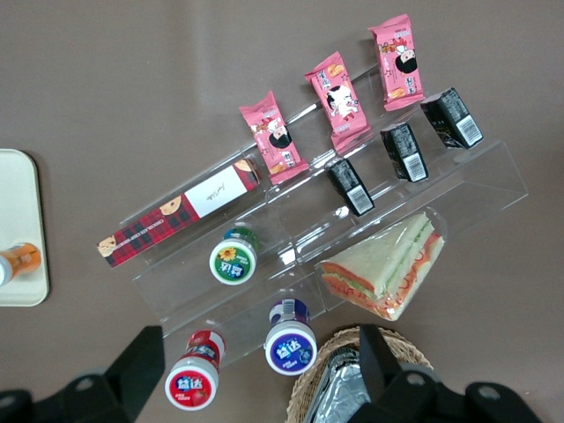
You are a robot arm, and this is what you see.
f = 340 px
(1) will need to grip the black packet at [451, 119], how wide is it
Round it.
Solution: roughly 5 cm
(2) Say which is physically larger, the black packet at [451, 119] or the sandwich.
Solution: the sandwich
